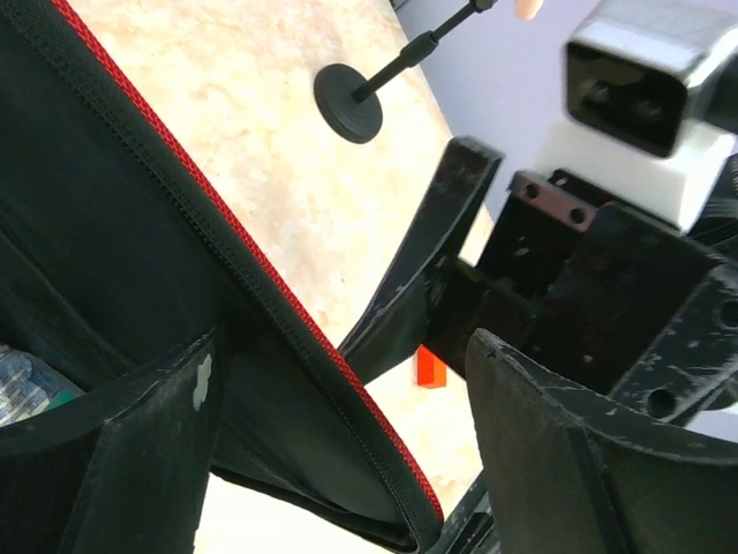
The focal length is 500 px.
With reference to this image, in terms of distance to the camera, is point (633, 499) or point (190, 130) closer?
point (633, 499)

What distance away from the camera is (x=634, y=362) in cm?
16.0

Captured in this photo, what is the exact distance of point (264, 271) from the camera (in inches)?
4.65

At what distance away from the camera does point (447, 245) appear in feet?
0.651

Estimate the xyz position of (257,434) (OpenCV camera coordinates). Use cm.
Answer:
(-3.7, 5.2, 16.3)

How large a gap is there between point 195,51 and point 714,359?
1.756 ft

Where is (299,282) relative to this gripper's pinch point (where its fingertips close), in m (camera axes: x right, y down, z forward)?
(-0.067, -0.014, 0.381)

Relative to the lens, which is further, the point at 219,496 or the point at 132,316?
the point at 219,496

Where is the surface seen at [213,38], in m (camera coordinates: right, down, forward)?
(-0.172, -0.264, 0.540)

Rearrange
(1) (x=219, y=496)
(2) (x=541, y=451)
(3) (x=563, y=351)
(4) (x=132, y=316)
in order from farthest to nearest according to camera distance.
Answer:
1. (1) (x=219, y=496)
2. (3) (x=563, y=351)
3. (4) (x=132, y=316)
4. (2) (x=541, y=451)

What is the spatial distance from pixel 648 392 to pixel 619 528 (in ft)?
0.343

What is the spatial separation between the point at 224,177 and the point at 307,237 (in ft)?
0.365

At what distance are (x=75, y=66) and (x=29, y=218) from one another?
0.065m

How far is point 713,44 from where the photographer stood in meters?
0.137

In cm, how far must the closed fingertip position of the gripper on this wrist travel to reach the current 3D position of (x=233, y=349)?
3.2

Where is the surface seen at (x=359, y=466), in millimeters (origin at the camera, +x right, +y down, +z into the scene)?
(-3, 56, 147)

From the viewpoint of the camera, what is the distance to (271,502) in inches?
17.26

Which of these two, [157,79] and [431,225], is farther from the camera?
[157,79]

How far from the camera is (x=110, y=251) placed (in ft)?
0.436

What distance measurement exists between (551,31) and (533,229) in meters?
0.677

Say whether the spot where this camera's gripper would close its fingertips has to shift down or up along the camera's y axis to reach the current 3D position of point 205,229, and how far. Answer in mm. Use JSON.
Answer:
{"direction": "up", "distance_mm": 30}

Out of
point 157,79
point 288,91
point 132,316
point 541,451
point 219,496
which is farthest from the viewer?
point 288,91

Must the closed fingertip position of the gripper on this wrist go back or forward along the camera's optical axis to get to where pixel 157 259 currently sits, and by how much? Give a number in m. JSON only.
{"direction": "back", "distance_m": 0.023}

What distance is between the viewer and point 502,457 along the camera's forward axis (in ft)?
0.374

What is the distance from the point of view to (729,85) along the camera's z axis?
0.141 metres

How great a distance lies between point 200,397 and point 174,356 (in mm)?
12

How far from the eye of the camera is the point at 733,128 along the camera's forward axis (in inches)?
5.82
